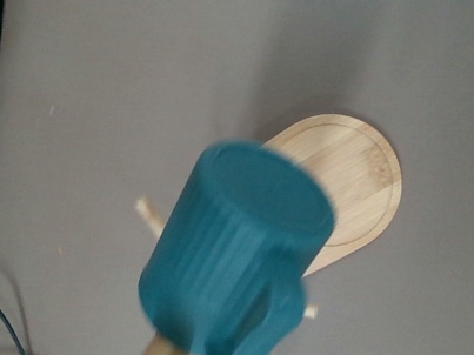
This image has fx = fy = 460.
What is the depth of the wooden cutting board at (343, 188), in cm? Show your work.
Physical size: about 13.3 cm
Edges: (320, 115), (361, 245)
Size in pixels = sqrt((361 - 320)^2 + (245 - 115)^2) = 136 px
Depth = focal length * physical size / size in pixels = 460 * 13.3 / 136 = 45.0 cm
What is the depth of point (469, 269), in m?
0.450
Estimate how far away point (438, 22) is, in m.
0.406
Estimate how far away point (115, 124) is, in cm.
47.5
